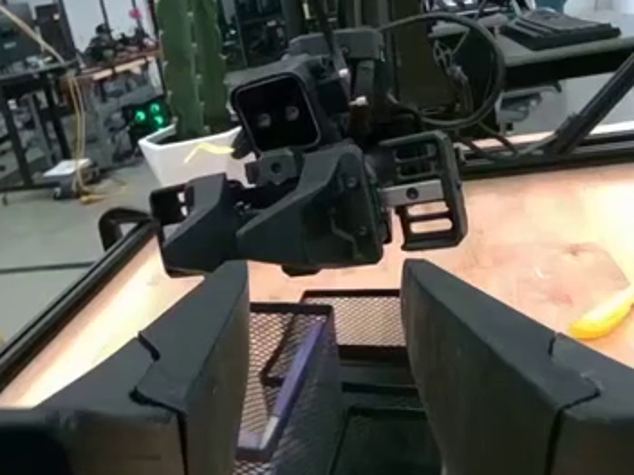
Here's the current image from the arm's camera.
Query: How far forward of the tool tip is the organizer @ (306, 362), along the tool axis?
Result: 5.4 inches
